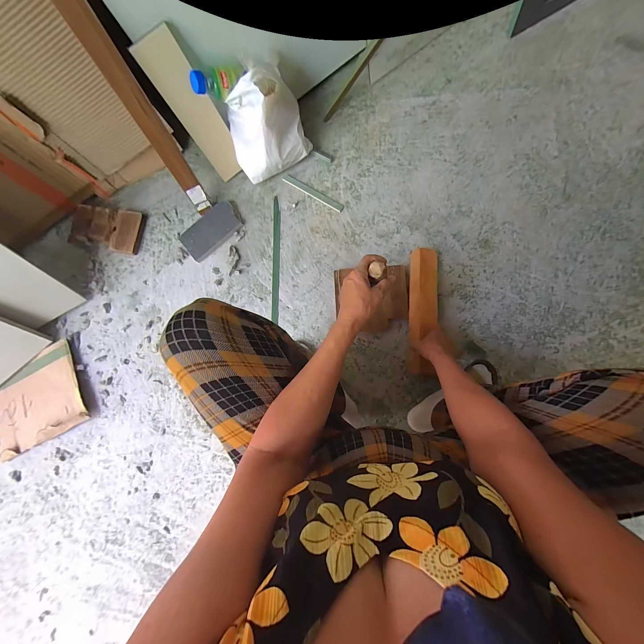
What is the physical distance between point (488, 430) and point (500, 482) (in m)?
0.074

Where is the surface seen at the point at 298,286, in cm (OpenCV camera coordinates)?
(-6.4, -9.7, 73.8)

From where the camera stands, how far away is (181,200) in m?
0.778

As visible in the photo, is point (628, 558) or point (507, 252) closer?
point (628, 558)

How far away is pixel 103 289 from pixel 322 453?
78.2cm

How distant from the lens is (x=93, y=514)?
0.680 metres

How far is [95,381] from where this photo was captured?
0.738m

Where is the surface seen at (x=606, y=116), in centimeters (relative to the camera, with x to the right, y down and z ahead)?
(71.2, -51.3, 68.3)

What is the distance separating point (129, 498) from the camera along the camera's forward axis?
2.252 feet

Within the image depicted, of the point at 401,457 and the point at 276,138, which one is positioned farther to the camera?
the point at 276,138

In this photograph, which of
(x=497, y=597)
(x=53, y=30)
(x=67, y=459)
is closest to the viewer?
(x=497, y=597)

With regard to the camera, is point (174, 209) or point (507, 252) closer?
point (507, 252)

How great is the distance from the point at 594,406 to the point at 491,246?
493 millimetres

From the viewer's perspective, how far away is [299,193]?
75.9 cm

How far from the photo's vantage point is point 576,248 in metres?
0.673

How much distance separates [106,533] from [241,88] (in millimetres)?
1092

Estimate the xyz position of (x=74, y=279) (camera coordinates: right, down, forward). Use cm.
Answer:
(-70.8, -12.3, 78.1)

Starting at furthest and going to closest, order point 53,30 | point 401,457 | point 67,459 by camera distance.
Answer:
point 67,459, point 53,30, point 401,457

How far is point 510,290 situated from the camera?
0.680 meters

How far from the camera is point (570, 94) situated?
2.290ft

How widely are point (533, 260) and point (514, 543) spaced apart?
2.290ft

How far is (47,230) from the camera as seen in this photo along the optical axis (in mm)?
790

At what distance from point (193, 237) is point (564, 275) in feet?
3.151
